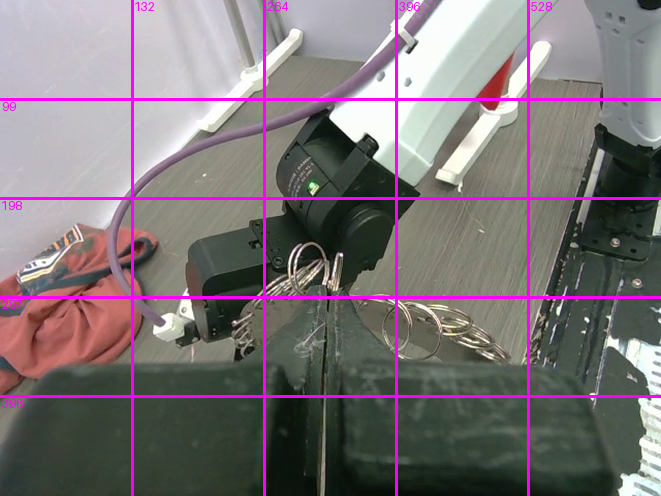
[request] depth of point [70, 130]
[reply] 65.8 cm.
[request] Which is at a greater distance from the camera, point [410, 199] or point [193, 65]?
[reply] Point [193, 65].
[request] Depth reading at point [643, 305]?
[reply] 43.9 cm.
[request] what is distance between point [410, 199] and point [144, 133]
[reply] 68.8 cm.
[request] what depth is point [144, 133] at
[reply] 77.0 cm.
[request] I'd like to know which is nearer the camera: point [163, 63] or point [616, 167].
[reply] Point [616, 167].
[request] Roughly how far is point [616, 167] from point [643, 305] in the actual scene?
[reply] 16.3 cm.
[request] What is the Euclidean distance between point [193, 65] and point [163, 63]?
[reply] 7.2 cm.
